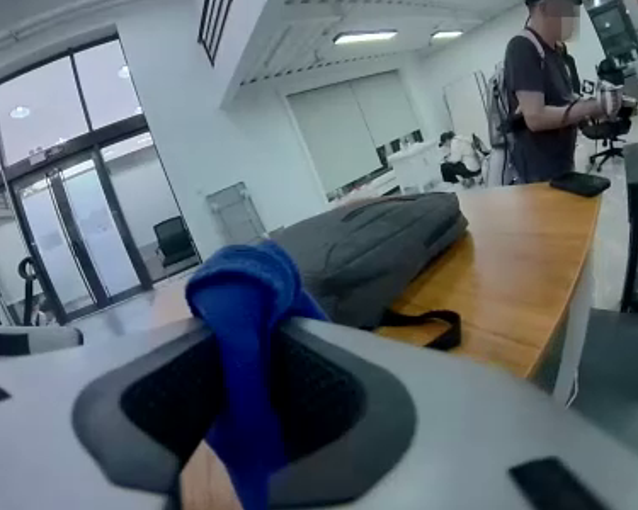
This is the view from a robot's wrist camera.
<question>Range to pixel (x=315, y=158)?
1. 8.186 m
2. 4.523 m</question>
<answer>2</answer>
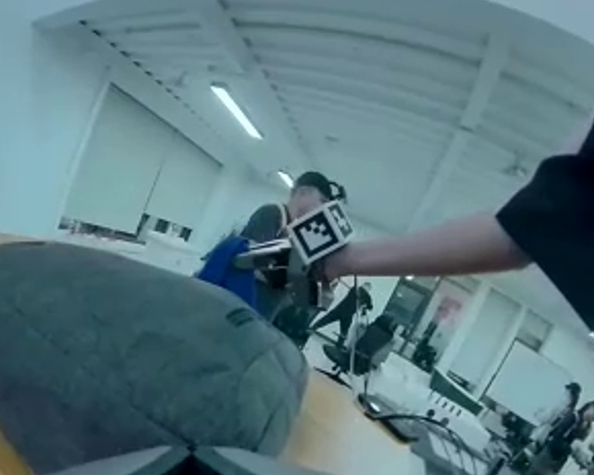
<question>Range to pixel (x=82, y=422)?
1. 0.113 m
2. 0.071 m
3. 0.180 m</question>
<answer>1</answer>
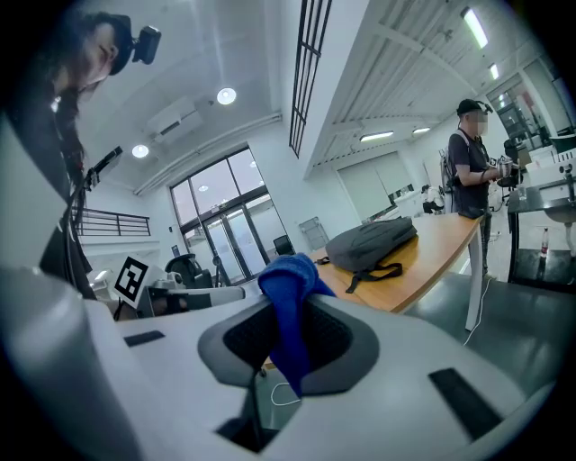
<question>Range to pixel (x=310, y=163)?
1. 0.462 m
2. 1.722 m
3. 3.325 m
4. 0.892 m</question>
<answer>3</answer>
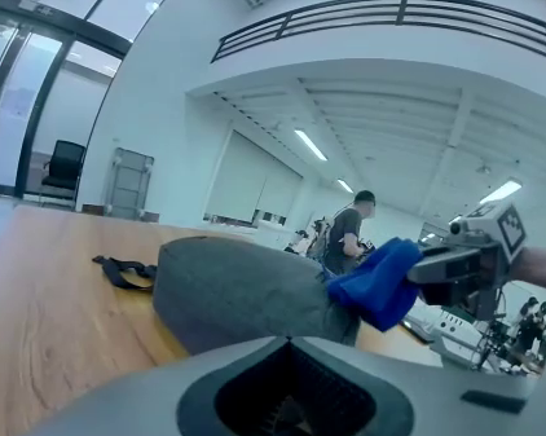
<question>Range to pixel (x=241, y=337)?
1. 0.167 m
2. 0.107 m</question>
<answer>1</answer>
